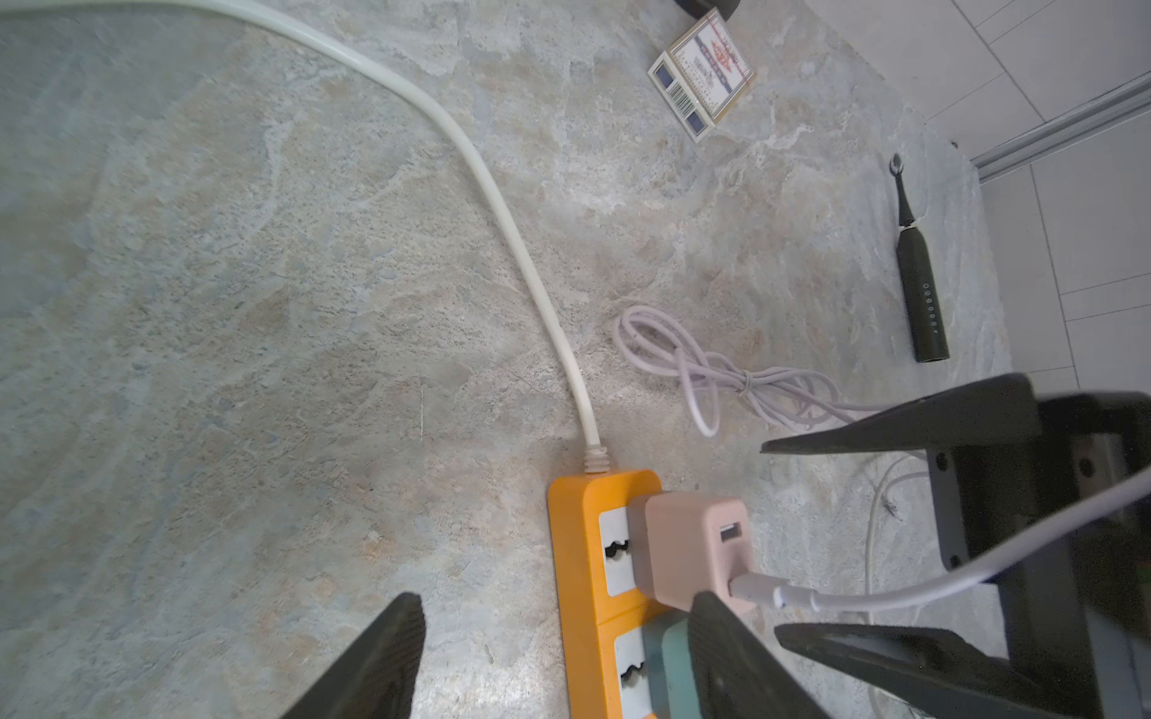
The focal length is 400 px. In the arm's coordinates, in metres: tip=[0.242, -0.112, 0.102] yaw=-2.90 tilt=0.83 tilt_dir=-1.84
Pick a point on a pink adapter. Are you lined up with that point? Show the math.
Pink adapter: pixel (691, 548)
Going straight down, the gripper lands at: (459, 548)
Gap right in the image ≈ 0.080 m
Gap up in the image ≈ 0.002 m
Image right, in the arm's axes = (cos(yaw), sin(yaw)) = (cos(-2.90), sin(-2.90)) = (-0.971, -0.239)
Image up, in the arm's axes = (-sin(yaw), cos(yaw)) = (0.239, -0.971)
Move = gap right × image right + gap up × image up = 0.080 × (-0.971, -0.239) + 0.002 × (0.239, -0.971) = (-0.077, -0.021) m
Target = tip + move = (0.242, -0.112) + (-0.077, -0.021) = (0.165, -0.133) m
Distance to move = √((-0.077)² + (-0.021)²) = 0.080 m
Lined up (within 0.02 m)? 0.080 ≥ 0.02, so no
